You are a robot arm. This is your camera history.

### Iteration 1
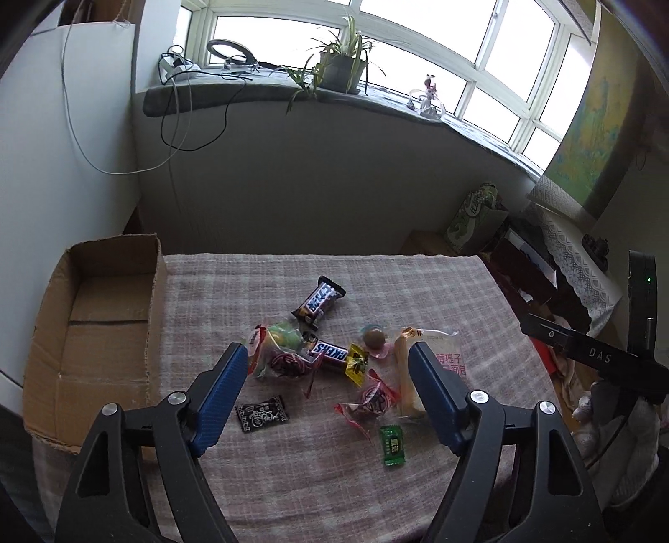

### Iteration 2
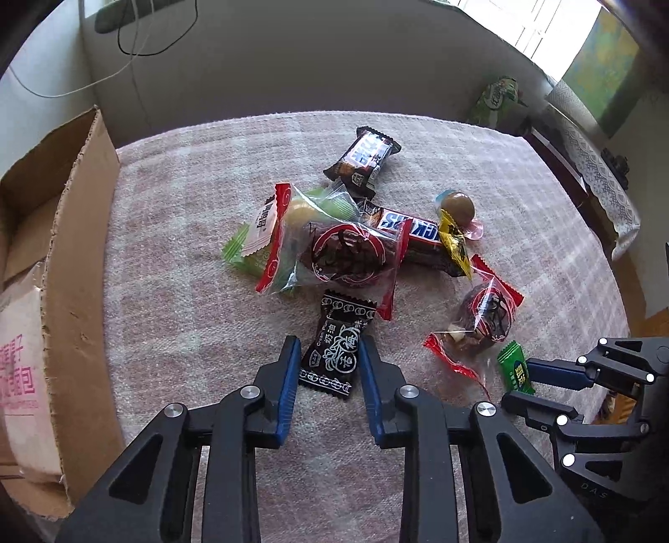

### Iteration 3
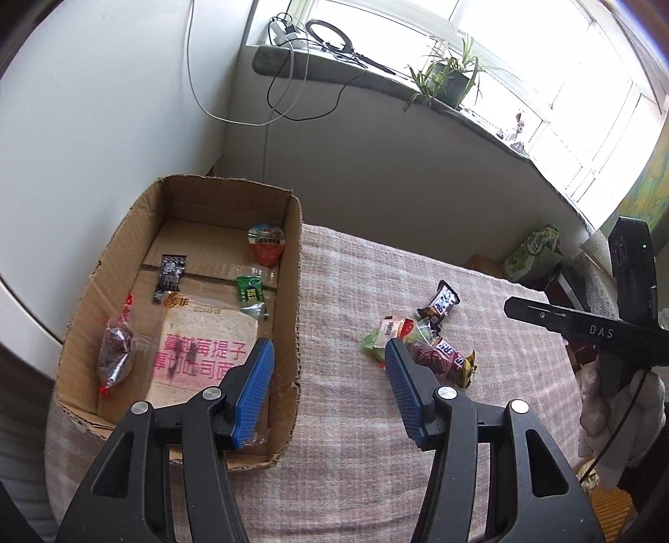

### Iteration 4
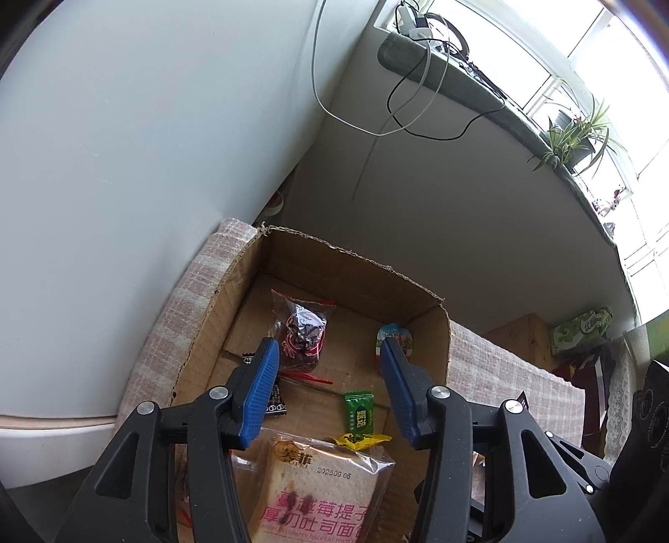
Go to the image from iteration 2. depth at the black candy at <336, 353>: 12.1cm
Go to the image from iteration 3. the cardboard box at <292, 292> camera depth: 20.5cm
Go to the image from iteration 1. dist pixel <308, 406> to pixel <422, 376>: 18.8cm
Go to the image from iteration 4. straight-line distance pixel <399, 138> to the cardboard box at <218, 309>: 49.1cm
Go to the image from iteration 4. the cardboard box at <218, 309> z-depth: 15.3cm
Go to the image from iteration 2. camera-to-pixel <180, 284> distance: 12.9cm
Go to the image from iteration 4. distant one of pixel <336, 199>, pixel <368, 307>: pixel <336, 199>
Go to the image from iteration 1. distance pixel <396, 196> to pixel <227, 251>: 59.5cm
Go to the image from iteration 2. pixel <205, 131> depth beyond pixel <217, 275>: 5.1cm
